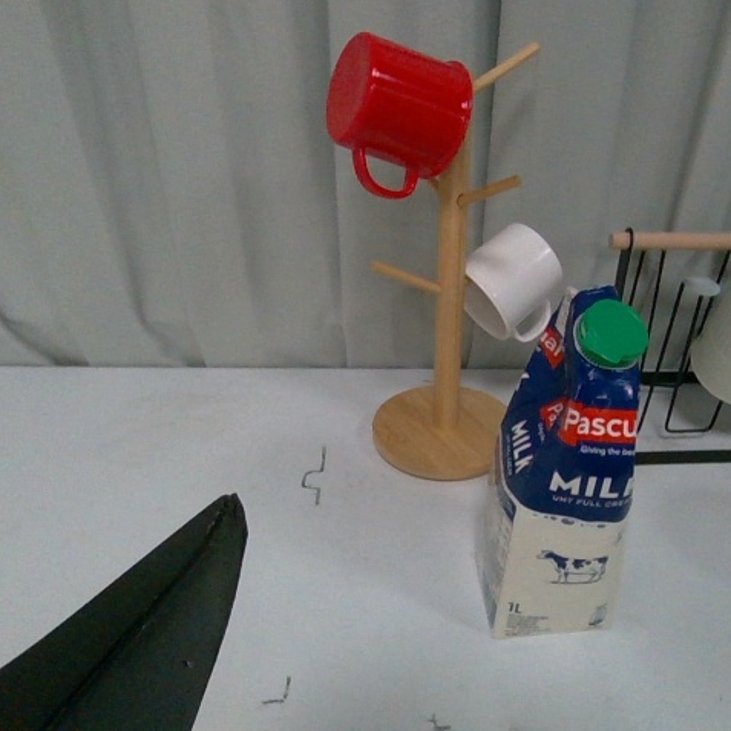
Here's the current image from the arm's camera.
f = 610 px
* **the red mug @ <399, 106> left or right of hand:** left
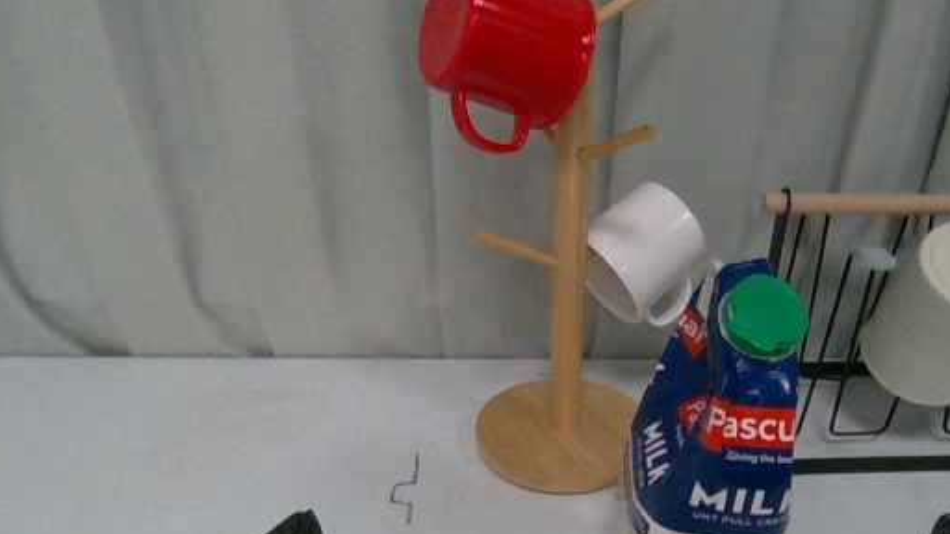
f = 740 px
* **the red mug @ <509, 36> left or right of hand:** left
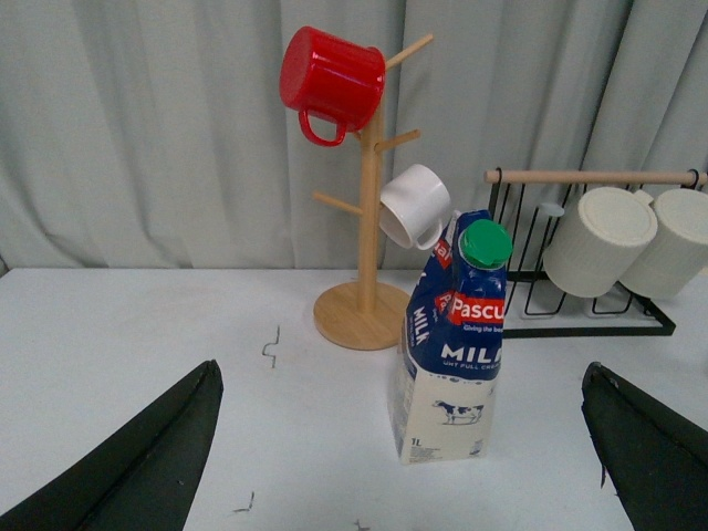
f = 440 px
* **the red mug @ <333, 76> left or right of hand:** left
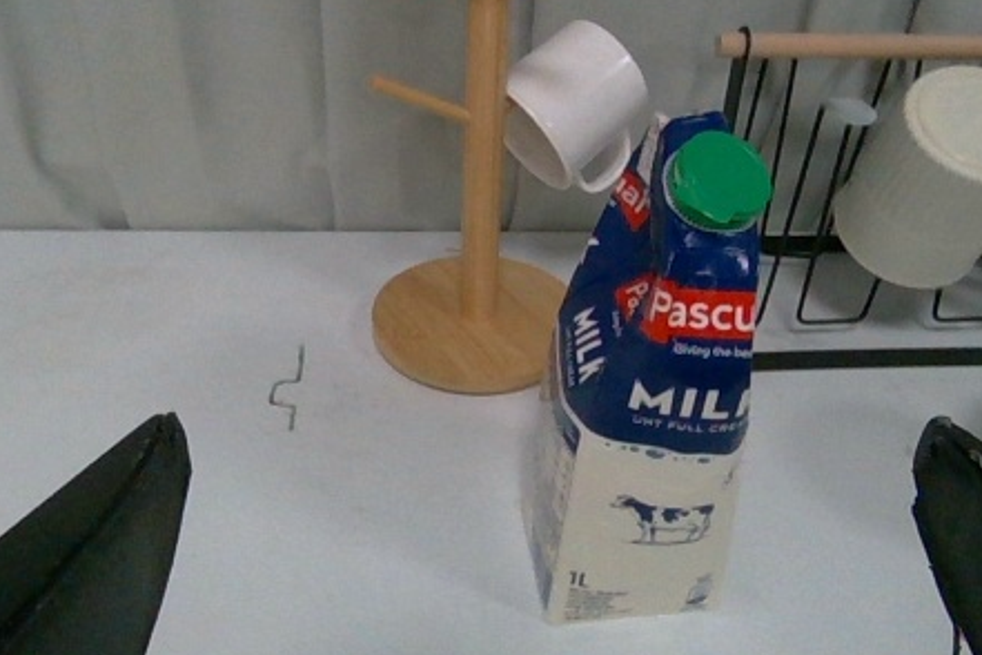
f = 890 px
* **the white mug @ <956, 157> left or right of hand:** right
